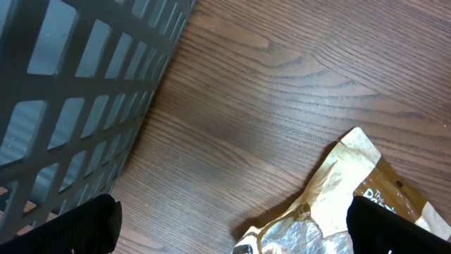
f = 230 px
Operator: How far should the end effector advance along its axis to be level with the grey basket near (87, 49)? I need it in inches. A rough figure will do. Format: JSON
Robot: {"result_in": 1}
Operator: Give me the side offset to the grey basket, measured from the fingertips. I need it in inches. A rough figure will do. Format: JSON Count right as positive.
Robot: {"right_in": -2}
